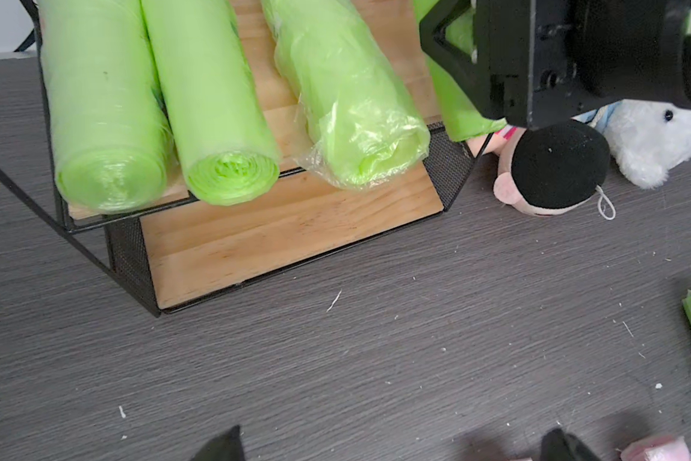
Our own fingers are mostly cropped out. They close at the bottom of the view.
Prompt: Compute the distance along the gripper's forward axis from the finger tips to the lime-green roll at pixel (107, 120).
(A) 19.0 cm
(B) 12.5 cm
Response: B

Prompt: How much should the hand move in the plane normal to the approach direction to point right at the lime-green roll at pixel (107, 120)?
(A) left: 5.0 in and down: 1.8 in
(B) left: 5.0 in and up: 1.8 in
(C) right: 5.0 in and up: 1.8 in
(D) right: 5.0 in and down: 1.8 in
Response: B

